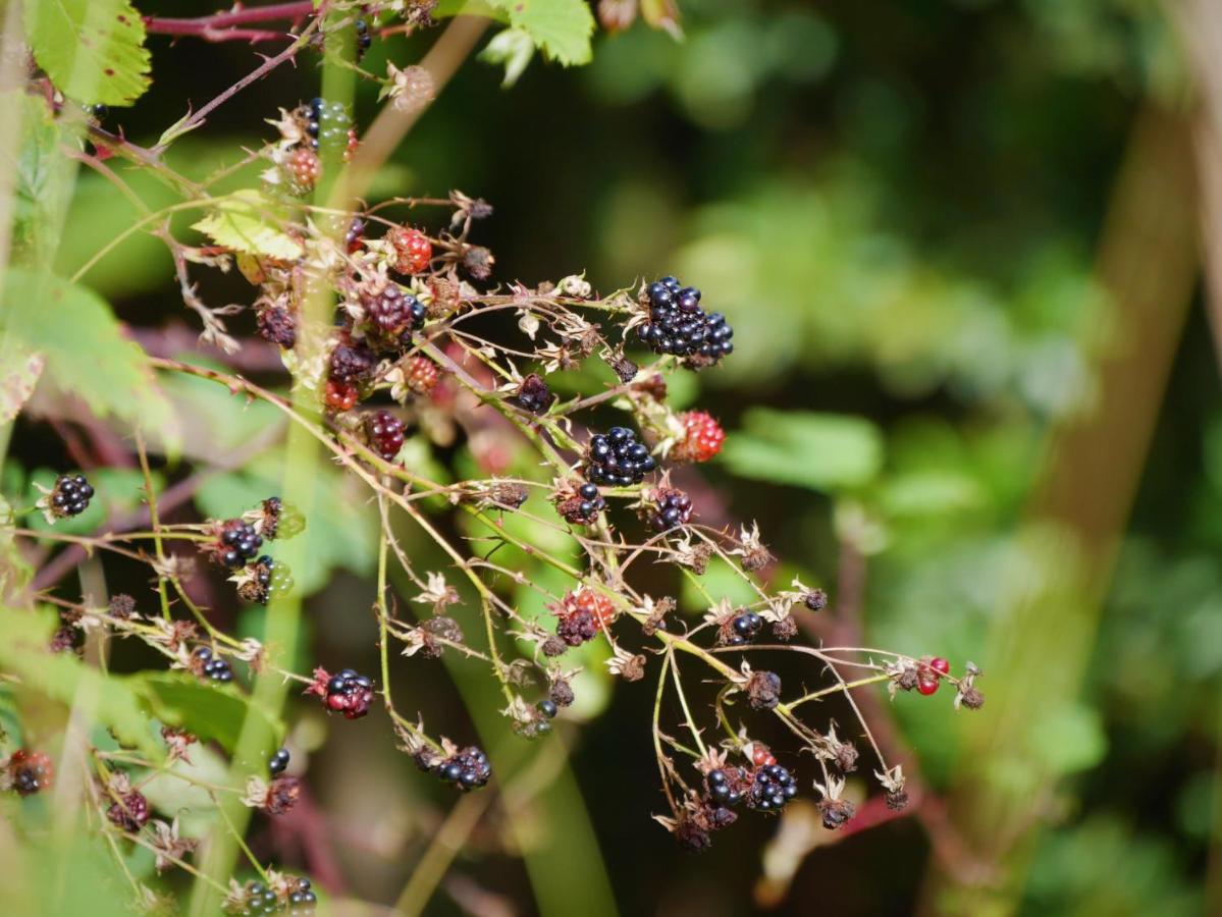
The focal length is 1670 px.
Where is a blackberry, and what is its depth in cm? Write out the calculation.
Position in the image: (683, 324)
Edges: (648, 294), (726, 355)
Apparent span = √((726 − 648)² + (355 − 294)²) = 99 px
True span ≈ 2.0 cm
Distance = focal length × true span / apparent span = 1670 × 2.0 / 99 = 33.7 cm
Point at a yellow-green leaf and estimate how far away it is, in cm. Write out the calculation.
Position in the image: (250, 226)
Edges: (210, 213), (302, 250)
Apparent span = √((302 − 210)² + (250 − 213)²) = 99 px
True span ≈ 2.0 cm
Distance = focal length × true span / apparent span = 1670 × 2.0 / 99 = 33.7 cm
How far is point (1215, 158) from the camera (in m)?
0.50
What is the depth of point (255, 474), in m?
0.48
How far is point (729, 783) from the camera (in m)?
0.34
